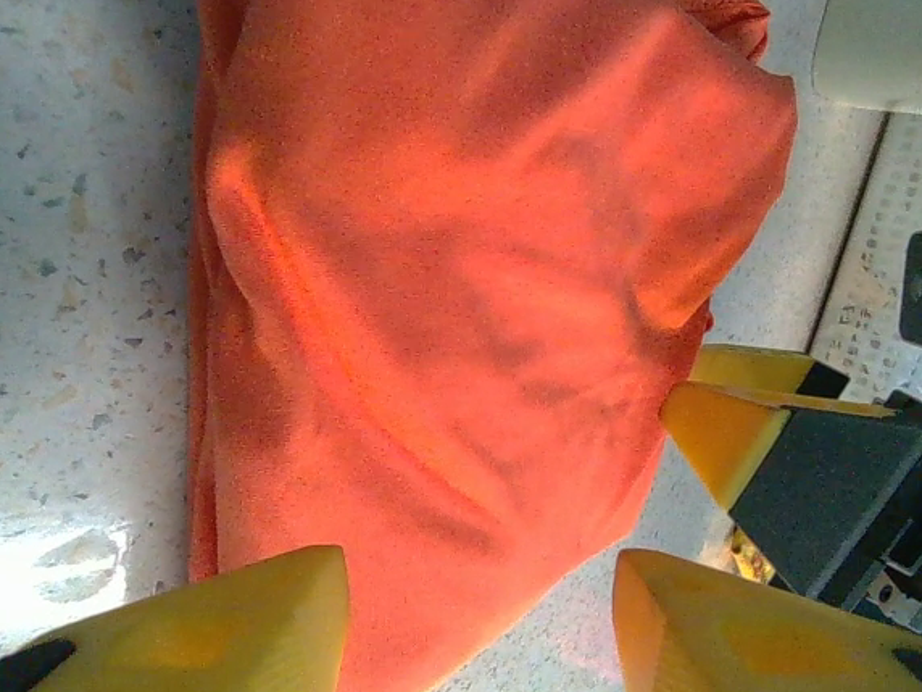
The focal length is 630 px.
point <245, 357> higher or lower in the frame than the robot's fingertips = higher
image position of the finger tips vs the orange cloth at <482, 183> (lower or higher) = lower
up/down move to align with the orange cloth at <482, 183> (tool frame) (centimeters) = up: 4.4
